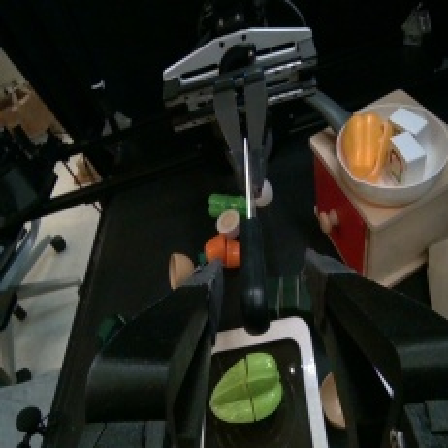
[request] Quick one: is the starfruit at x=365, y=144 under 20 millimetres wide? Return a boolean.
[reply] false
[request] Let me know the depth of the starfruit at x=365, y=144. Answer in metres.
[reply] 0.310
